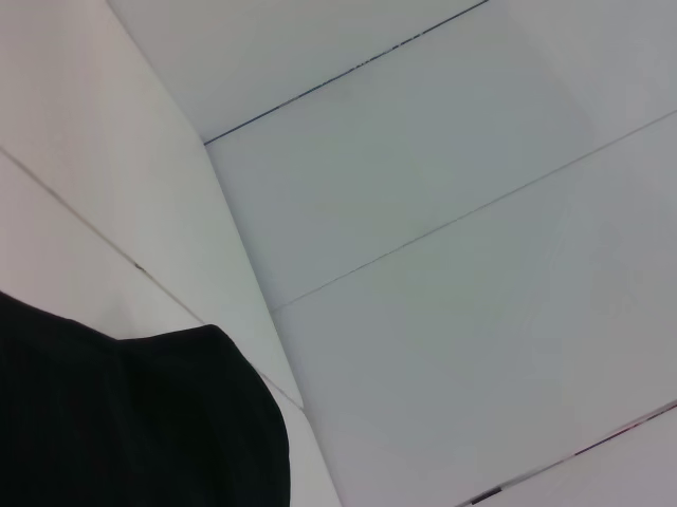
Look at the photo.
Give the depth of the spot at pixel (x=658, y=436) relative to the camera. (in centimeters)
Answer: 80.1
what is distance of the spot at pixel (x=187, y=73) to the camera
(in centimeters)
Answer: 106.4
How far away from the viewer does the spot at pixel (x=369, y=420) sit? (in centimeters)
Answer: 89.8
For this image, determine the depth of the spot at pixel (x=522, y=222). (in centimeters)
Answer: 97.2
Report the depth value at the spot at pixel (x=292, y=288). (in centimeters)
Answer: 102.1
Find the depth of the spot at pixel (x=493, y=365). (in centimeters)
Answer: 88.7
